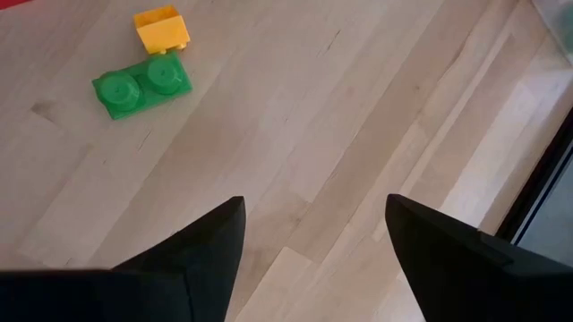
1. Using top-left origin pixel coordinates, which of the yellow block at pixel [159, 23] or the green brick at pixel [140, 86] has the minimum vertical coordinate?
the yellow block
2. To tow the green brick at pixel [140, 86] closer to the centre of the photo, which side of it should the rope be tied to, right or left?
right
